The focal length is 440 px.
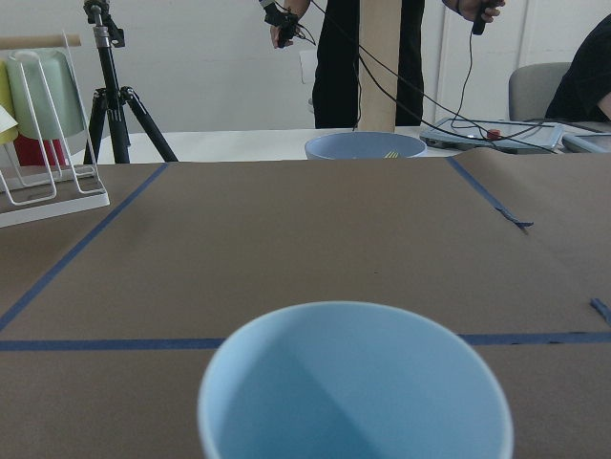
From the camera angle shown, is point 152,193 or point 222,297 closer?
point 222,297

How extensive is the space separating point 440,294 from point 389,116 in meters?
0.94

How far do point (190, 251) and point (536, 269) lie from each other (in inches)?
11.13

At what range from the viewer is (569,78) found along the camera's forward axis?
1337 mm

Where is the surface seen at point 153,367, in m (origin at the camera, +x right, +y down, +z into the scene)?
(-0.088, 0.078, 0.256)

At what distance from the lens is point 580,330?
276 millimetres

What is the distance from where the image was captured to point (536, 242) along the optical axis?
38.4 centimetres

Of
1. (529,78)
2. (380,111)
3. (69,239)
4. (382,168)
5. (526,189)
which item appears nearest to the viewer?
(69,239)

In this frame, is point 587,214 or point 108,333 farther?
point 587,214

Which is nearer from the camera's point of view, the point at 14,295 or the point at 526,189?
the point at 14,295

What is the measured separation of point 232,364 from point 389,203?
350mm

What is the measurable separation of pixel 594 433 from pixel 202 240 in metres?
0.32

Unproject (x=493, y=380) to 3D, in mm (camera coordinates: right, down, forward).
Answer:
(59, 46, 139)

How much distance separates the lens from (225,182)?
1.818ft

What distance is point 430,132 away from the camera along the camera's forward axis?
1089 millimetres

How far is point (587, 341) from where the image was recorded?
265 mm

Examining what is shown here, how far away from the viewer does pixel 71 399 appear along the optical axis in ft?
0.77

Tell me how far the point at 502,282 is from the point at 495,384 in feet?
0.68

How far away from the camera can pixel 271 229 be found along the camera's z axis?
1.384ft

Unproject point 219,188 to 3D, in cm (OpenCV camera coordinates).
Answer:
(-10.4, -5.2, 53.3)

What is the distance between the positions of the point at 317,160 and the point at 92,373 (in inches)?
17.32

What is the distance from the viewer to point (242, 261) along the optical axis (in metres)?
0.37

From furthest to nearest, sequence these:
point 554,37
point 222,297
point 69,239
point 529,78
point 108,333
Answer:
1. point 554,37
2. point 529,78
3. point 69,239
4. point 222,297
5. point 108,333
